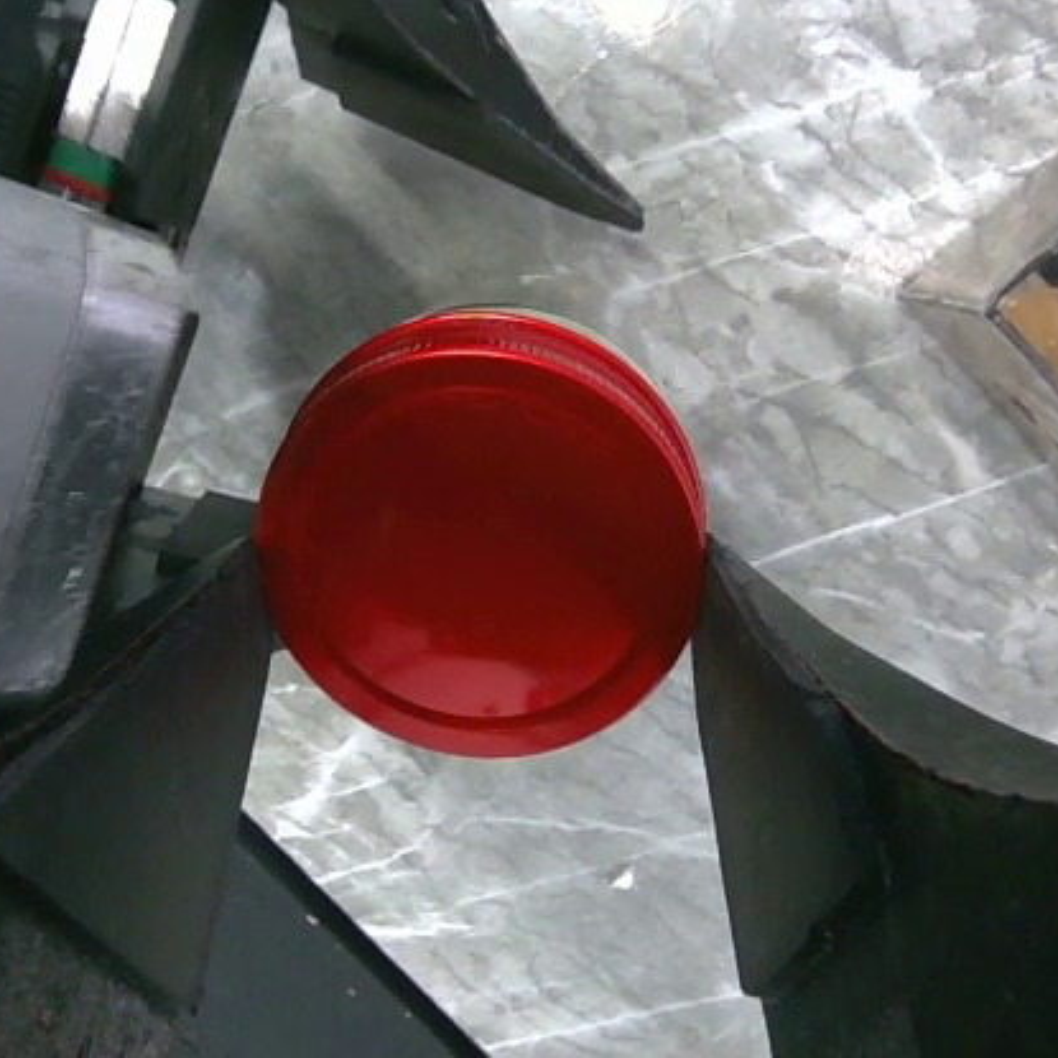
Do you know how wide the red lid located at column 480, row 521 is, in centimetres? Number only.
6
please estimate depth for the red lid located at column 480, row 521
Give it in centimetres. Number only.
14
